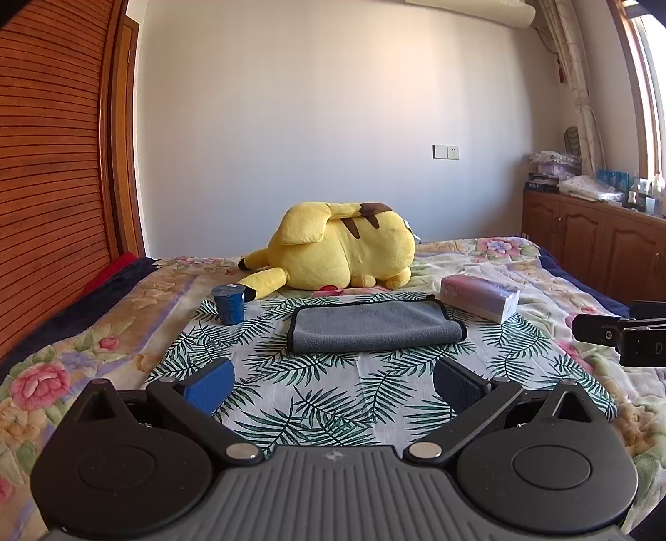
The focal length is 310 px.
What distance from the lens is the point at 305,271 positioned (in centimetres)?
73.2

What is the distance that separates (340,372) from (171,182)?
171.5 cm

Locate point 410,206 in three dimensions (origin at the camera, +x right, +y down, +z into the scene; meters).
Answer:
(0.430, -0.479, 1.727)

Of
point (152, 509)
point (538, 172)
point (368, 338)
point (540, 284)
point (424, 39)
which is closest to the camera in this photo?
point (152, 509)

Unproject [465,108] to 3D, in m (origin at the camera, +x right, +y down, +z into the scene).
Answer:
(0.782, -1.087, 1.521)

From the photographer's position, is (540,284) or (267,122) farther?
(267,122)

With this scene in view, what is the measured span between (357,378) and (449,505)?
1.222ft

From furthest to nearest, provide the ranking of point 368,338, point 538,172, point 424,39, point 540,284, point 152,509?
1. point 538,172
2. point 424,39
3. point 540,284
4. point 368,338
5. point 152,509

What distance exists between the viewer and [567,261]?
1.344 m

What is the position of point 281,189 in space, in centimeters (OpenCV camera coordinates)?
(-30.7, -55.7, 166.7)

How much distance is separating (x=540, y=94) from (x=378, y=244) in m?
1.885

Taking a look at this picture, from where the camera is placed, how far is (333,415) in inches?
13.37

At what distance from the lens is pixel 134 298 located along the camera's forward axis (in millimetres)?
639

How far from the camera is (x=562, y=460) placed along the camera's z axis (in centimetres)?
4.7

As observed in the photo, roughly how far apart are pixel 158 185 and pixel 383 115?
139.2cm

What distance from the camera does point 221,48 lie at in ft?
4.341

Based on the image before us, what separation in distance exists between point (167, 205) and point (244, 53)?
103.4 cm

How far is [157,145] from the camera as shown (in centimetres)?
150.4

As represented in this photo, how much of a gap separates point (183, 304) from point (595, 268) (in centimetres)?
169.7

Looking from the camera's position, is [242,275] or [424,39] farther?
[424,39]

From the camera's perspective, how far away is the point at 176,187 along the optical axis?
63.44 inches

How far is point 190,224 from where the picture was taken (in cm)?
170.2

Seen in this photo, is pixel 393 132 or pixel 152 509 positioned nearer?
pixel 152 509
